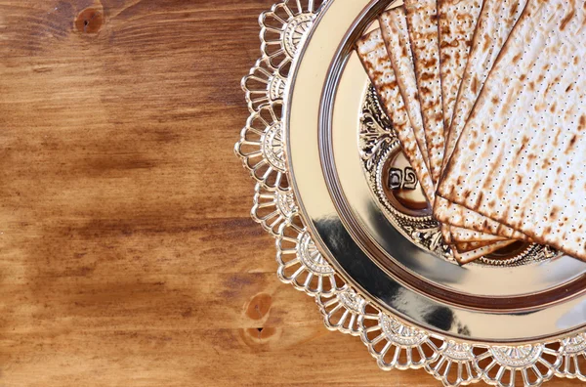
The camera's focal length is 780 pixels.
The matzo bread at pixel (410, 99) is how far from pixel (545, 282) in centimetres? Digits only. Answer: 17.1
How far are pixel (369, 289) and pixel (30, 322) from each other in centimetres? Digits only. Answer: 28.2
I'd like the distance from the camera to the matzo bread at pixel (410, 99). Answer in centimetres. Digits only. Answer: 56.3
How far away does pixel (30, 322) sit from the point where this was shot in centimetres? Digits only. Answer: 64.4
